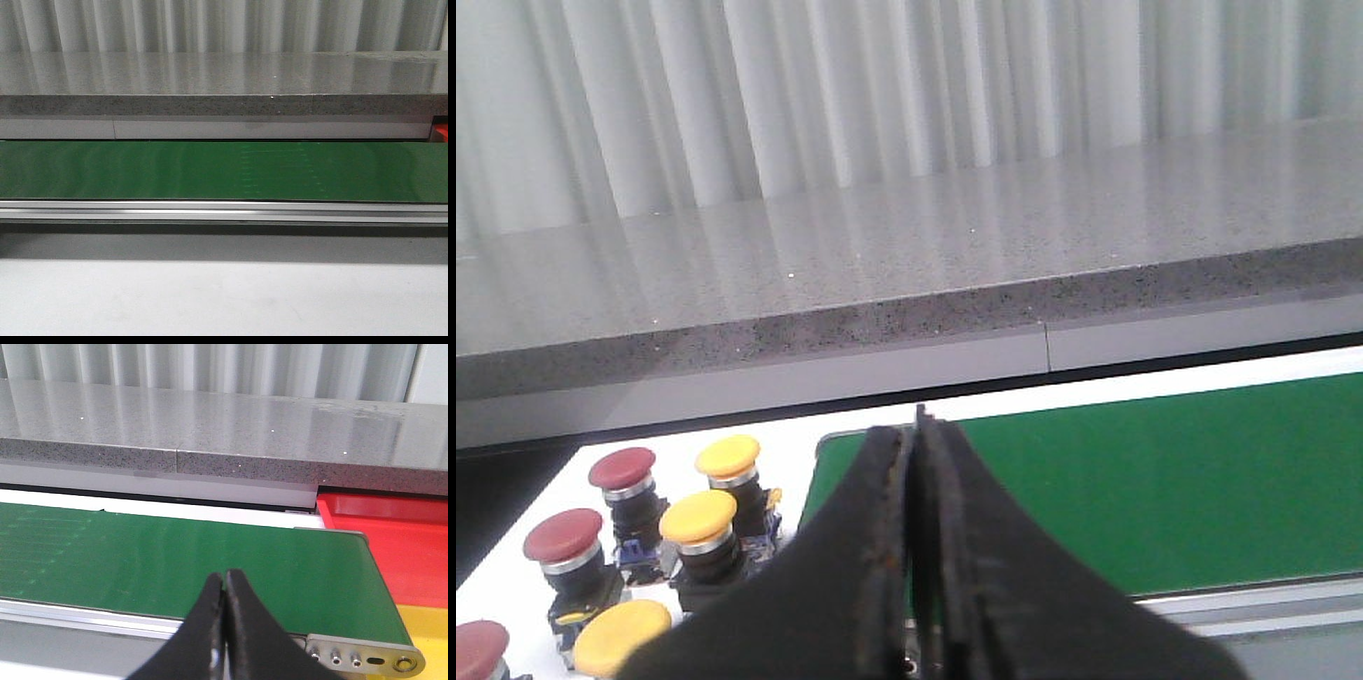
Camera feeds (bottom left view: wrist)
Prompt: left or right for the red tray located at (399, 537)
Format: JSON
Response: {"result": "right"}

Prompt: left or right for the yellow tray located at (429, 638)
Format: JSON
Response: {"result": "right"}

